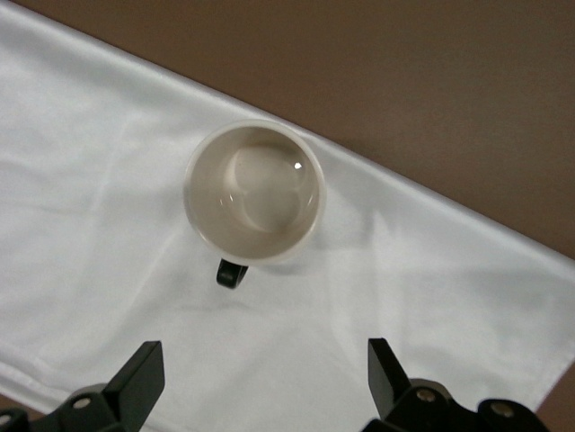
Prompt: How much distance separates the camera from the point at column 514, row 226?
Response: 12 in

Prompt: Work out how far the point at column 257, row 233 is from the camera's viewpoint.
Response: 12 in

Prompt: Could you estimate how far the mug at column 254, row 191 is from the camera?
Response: 12 in

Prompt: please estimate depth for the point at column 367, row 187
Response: 12 in

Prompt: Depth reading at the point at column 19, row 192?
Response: 13 in

